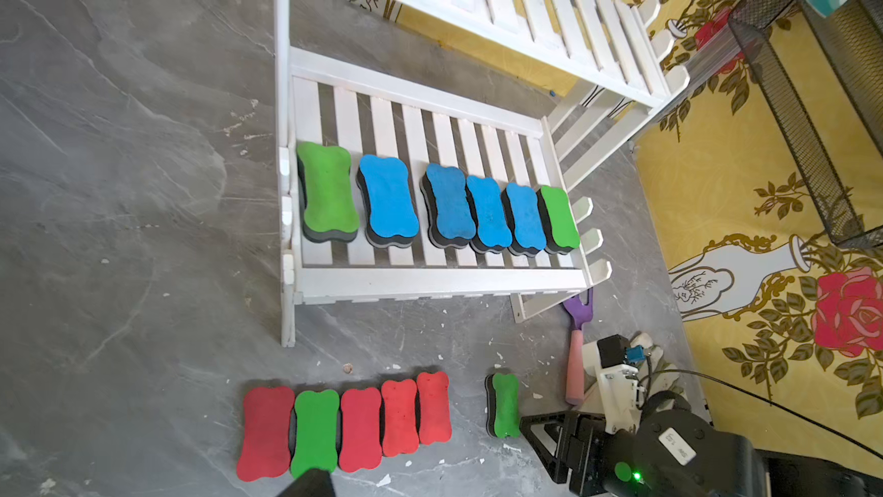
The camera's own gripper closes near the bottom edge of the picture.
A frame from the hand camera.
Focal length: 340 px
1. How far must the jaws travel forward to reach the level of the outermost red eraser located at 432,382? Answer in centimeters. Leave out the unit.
23.7
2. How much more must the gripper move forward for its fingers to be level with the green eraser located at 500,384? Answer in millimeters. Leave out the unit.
268
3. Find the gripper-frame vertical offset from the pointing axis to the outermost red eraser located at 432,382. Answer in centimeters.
down: 16.5
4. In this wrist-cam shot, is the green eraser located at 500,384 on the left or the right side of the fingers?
right
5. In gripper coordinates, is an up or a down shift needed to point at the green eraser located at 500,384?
down
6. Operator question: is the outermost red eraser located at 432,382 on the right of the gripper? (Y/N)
N.
